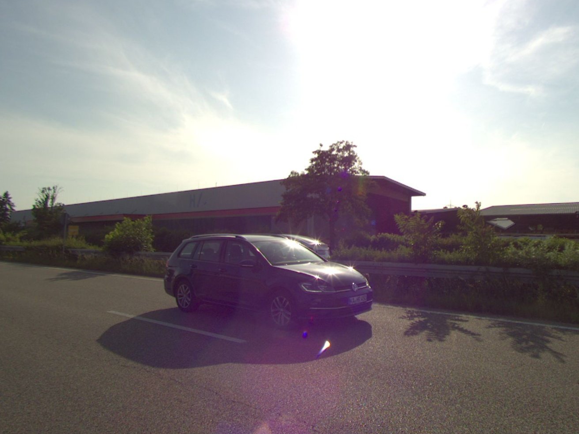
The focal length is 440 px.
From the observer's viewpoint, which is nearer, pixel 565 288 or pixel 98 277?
pixel 565 288

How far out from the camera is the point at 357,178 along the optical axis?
123 ft

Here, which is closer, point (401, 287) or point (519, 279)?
point (519, 279)

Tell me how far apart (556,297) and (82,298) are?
10430 mm

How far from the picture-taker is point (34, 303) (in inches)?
410

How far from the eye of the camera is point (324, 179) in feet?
129

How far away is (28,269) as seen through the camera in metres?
21.6

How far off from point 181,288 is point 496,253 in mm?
6351

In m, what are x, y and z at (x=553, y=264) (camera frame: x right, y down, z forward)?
(5.06, 0.89, 8.07)

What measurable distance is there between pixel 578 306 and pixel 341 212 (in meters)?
34.8

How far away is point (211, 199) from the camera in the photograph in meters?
67.8

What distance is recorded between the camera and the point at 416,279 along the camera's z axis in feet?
33.3

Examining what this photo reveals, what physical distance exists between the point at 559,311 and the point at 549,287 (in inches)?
26.1

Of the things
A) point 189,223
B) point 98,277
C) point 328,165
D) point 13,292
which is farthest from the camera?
point 189,223

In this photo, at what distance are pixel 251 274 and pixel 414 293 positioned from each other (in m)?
3.91

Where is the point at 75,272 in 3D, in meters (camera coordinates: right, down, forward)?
(-8.77, 2.25, 18.96)

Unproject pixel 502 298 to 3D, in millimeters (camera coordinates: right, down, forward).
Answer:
(4294, 1589, 8528)

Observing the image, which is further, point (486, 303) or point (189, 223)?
point (189, 223)

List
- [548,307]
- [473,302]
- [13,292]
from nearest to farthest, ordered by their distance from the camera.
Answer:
[548,307], [473,302], [13,292]

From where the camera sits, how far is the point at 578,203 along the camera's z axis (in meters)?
63.4

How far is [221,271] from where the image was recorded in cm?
799

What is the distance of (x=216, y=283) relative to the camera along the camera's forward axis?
25.7ft

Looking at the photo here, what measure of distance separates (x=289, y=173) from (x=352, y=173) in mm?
5648
